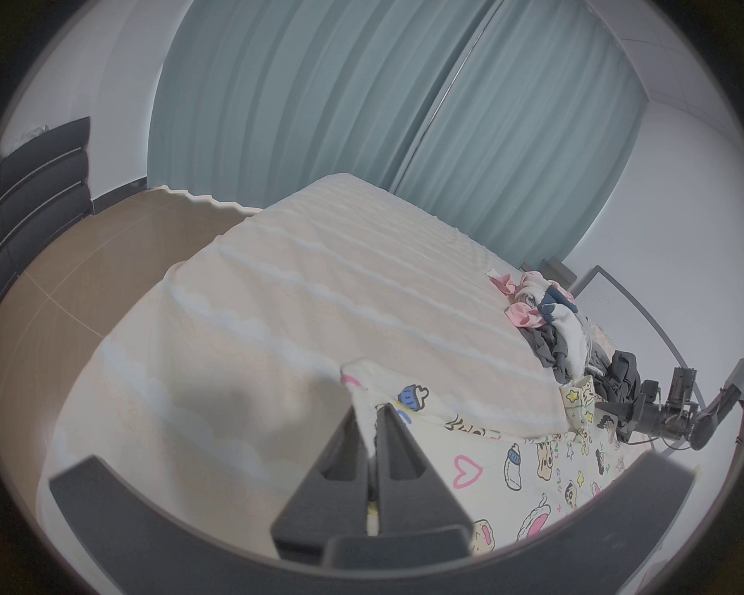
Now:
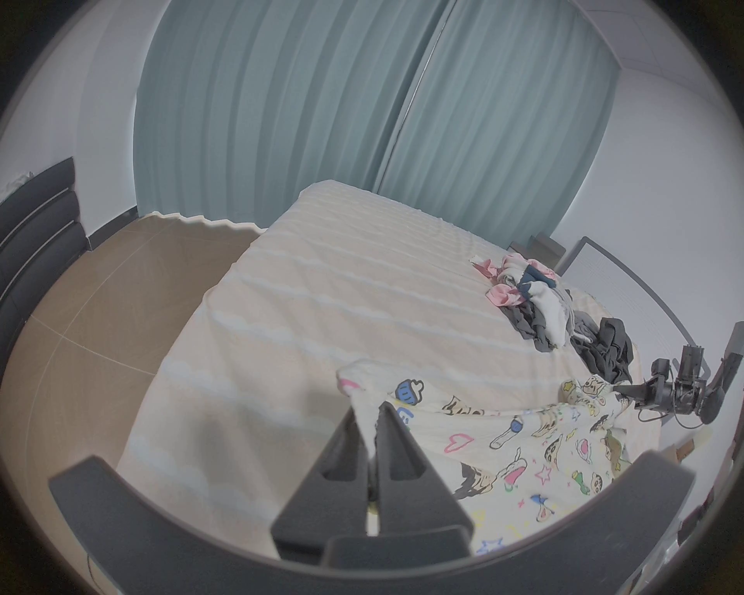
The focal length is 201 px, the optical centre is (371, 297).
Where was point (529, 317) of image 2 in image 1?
[550, 343]
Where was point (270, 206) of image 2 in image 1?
[282, 192]
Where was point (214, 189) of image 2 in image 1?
[226, 169]
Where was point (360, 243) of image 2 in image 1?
[372, 235]
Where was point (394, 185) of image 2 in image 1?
[412, 188]
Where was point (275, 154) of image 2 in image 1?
[293, 141]
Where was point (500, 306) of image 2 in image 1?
[519, 326]
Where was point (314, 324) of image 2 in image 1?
[300, 321]
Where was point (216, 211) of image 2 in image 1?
[225, 192]
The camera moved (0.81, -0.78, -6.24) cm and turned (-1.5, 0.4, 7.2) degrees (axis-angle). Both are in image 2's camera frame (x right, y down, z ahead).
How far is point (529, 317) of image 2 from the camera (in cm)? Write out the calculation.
Match in image 1: (550, 343)
Lens distortion: too large to triangulate
Depth ≈ 39.4 cm
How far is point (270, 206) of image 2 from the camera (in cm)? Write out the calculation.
Match in image 1: (282, 192)
Lens distortion: too large to triangulate
Depth ≈ 112.3 cm
